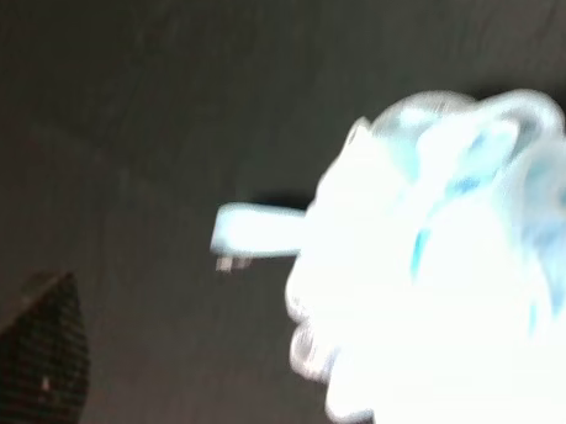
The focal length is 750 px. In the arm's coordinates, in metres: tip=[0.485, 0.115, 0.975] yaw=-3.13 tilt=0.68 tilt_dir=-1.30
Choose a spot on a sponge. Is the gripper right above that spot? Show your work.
Sponge: at (491, 252)
Going straight down, the gripper lands at: (449, 317)
Gap right in the image ≈ 0.015 m
Gap up in the image ≈ 0.021 m
Image right, in the arm's axes = (cos(yaw), sin(yaw)) = (cos(-3.13), sin(-3.13)) = (-1.000, -0.012)
Image up, in the arm's axes = (-sin(yaw), cos(yaw)) = (0.012, -1.000)
Move = gap right × image right + gap up × image up = 0.015 × (-1.000, -0.012) + 0.021 × (0.012, -1.000) = (-0.015, -0.021) m
Target = tip + move = (0.485, 0.115) + (-0.015, -0.021) = (0.470, 0.094) m
Distance to move = √((-0.015)² + (-0.021)²) = 0.026 m
Lined up (within 0.02 m)? 0.026 ≥ 0.02, so no
